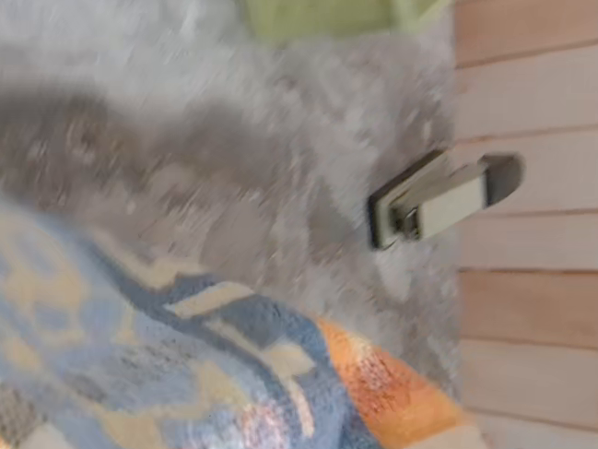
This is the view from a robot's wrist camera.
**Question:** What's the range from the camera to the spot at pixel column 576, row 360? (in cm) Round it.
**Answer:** 66 cm

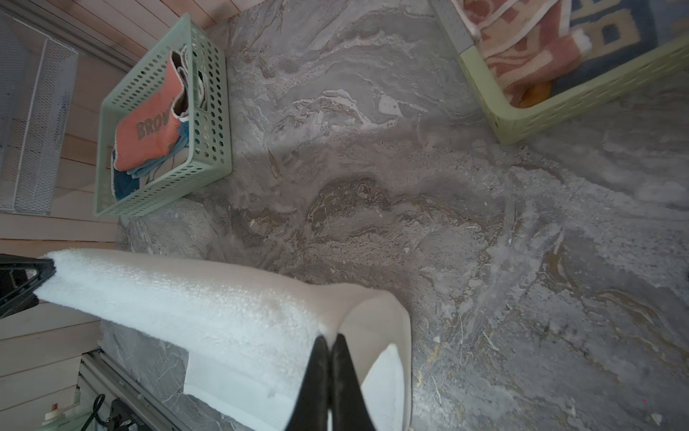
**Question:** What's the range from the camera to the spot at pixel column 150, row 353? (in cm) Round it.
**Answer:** 47 cm

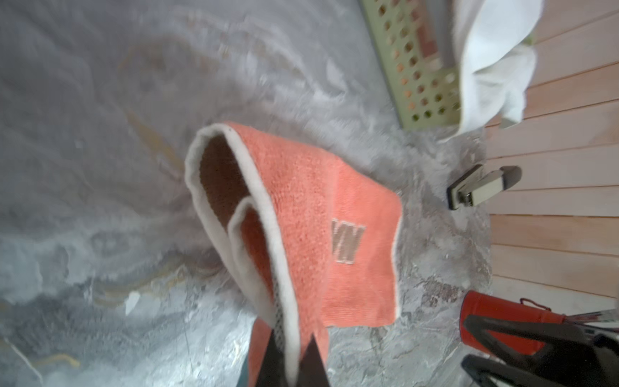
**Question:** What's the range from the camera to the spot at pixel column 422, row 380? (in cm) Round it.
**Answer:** 36 cm

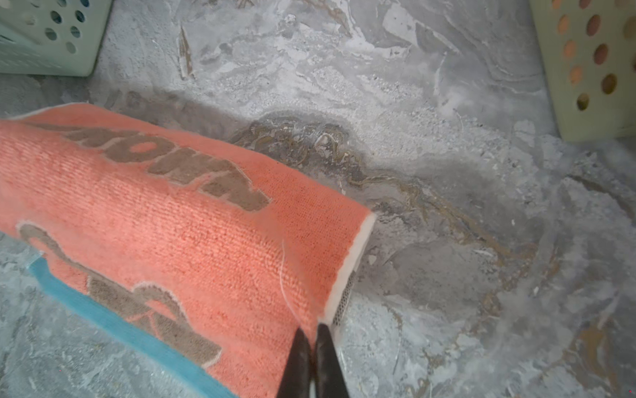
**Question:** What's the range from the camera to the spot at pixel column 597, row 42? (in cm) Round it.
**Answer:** 12 cm

